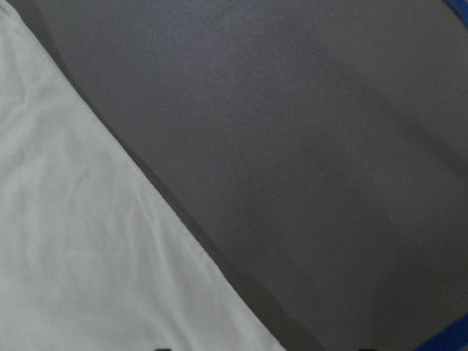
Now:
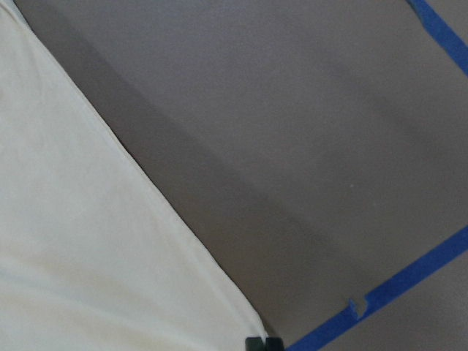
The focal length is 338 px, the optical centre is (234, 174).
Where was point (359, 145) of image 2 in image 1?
[397, 169]
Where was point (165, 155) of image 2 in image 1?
[169, 178]
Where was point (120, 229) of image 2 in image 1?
[114, 265]
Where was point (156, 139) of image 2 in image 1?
[159, 160]
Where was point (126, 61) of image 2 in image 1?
[129, 72]
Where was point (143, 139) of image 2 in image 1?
[145, 159]
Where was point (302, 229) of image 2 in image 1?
[330, 268]
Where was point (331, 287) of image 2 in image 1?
[366, 341]
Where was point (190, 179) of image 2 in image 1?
[198, 207]
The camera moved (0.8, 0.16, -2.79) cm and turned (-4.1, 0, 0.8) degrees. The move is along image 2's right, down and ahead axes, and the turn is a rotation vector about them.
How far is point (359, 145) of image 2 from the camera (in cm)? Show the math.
Same point in image 1: (397, 169)
Lens distortion: small
Without the rotation = (397, 169) rotated by (4.1, 0, -0.8) degrees = (397, 142)
Disparity in x = 397 - 359 = 38 px
Pixels from centre = 397 - 234 = 163 px
Depth = (focal length * move right - pixels from centre * move ahead) / disparity = (338 * 0.8 - 163 * (-2.79)) / 38 = (270.4 - (-454.77)) / 38 = 725.17 / 38 = 19.1 cm
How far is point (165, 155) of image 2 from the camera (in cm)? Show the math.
Same point in image 1: (169, 178)
Lens distortion: small
Without the rotation = (169, 178) rotated by (4.1, 0, -0.8) degrees = (169, 155)
Disparity in x = 169 - 165 = 4 px, too small to triangulate
Estimated depth: about 21.0 cm
